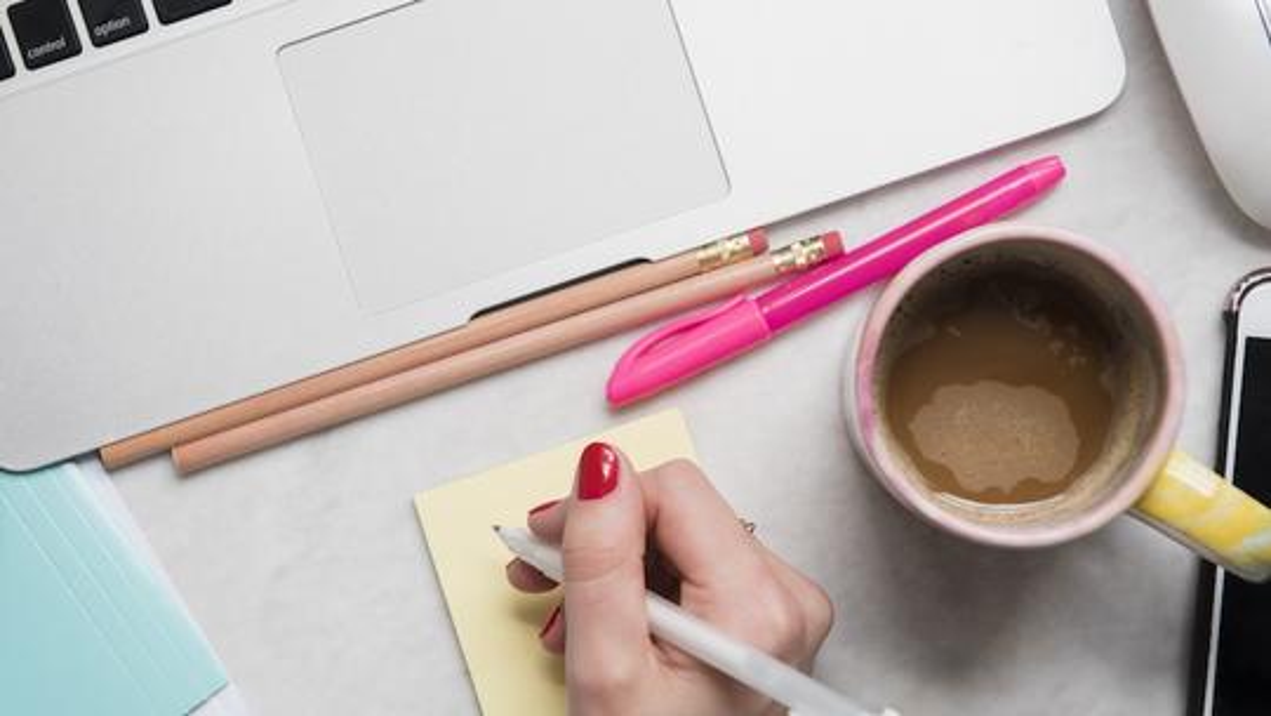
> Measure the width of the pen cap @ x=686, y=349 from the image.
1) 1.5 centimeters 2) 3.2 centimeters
1)
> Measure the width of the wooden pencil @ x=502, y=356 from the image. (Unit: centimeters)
0.7 centimeters.
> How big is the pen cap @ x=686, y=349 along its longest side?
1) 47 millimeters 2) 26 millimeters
1)
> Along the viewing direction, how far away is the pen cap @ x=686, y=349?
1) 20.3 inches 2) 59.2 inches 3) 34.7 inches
1)
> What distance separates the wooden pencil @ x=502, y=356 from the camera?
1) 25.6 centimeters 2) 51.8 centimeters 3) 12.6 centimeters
2)
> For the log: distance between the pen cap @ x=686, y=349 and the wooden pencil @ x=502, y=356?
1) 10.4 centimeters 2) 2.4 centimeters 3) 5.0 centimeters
3)
